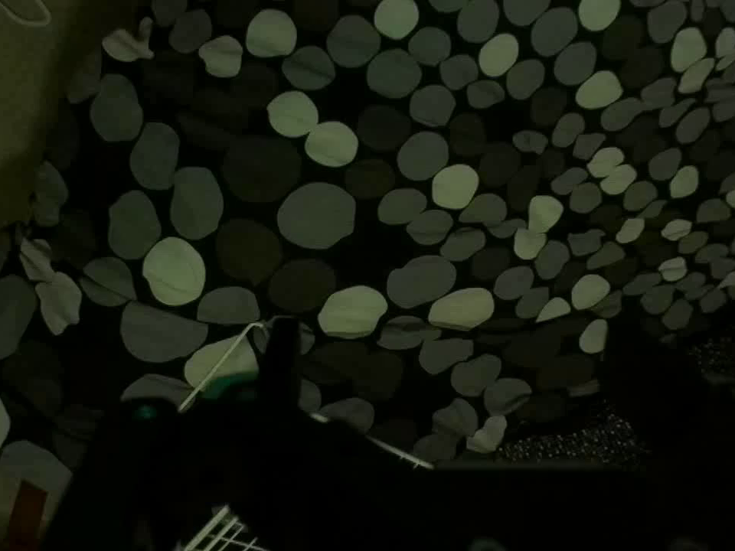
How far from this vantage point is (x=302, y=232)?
633 mm

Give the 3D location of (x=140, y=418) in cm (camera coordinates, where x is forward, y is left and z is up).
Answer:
(10.3, 4.2, -2.7)

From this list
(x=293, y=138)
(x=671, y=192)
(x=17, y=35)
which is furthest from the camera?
(x=17, y=35)

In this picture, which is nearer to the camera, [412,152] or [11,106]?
[412,152]

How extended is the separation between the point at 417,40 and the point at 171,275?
37.5 centimetres

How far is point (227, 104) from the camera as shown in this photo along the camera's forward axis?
0.573m

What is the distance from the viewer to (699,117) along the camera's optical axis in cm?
67.3

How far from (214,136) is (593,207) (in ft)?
1.519

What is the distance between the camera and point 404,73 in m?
0.568

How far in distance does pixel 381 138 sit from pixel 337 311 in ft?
0.723

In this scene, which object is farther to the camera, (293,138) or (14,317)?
(14,317)

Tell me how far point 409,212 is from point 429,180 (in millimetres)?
42

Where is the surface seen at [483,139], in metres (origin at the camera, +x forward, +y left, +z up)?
(0.621, -0.126, 0.149)

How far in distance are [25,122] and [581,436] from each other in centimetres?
126.3

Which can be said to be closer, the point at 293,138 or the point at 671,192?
the point at 293,138

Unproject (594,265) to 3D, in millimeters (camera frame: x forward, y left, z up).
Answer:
(776, -307, 13)

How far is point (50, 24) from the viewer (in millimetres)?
1112

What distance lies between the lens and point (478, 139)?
2.032 ft

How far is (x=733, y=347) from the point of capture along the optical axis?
872 mm

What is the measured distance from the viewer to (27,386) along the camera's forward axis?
712mm

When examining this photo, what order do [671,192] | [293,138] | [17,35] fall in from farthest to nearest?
[17,35] → [671,192] → [293,138]

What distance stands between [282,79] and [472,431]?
0.581m

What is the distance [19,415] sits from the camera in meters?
0.712
